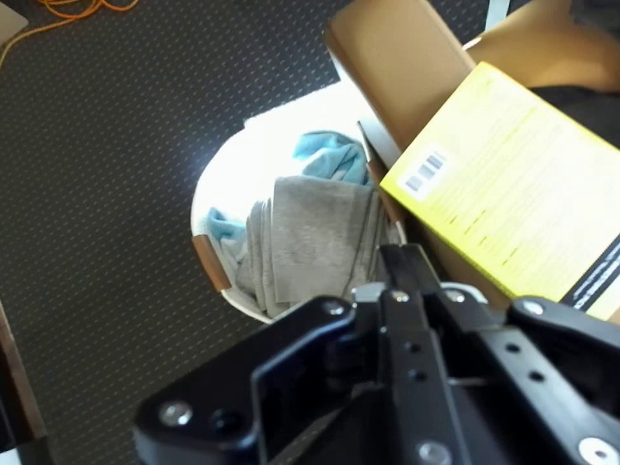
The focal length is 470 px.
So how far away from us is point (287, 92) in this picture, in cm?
approximately 126.4 centimetres
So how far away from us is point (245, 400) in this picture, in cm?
approximately 9.1 centimetres
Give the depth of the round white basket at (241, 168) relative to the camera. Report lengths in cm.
approximately 92.5 centimetres
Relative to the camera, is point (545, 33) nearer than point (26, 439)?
yes
